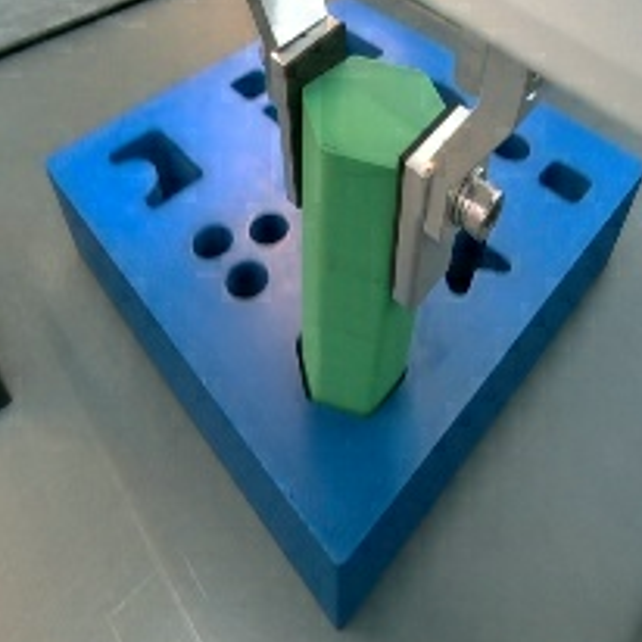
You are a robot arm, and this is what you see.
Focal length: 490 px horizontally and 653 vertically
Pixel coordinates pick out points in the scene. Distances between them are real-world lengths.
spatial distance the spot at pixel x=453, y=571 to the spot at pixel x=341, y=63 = 15cm
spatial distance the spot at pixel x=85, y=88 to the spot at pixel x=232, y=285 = 27cm
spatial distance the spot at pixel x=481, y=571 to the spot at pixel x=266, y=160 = 18cm
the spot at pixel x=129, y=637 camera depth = 19cm
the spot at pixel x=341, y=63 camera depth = 14cm
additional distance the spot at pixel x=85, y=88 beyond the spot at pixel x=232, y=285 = 19cm
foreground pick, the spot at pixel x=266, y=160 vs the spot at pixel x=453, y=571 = the spot at pixel x=453, y=571
